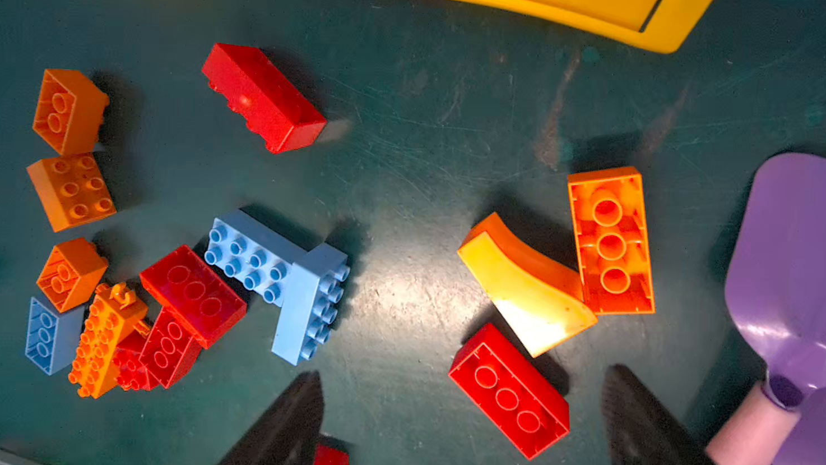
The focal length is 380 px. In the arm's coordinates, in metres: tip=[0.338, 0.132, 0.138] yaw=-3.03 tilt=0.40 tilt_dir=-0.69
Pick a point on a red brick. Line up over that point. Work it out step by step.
Red brick: pixel (508, 390)
Spot straight below the gripper: (499, 250)
Gap right in the image: about 0.005 m
Gap up in the image: about -0.080 m
Image right, in the arm's axes = (cos(yaw), sin(yaw)) = (cos(-3.03), sin(-3.03)) = (-0.994, -0.111)
Image up, in the arm's axes = (-sin(yaw), cos(yaw)) = (0.111, -0.994)
Move = gap right * image right + gap up * image up = 0.005 * (-0.994, -0.111) + (-0.080) * (0.111, -0.994) = (-0.014, 0.079) m
New position = tip + move = (0.338, 0.132) + (-0.014, 0.079) = (0.324, 0.211) m
Distance to move = sqrt((-0.014)^2 + 0.079^2) = 0.080 m
Lined up already (within 0.02 m)? 0.080 >= 0.02, so no
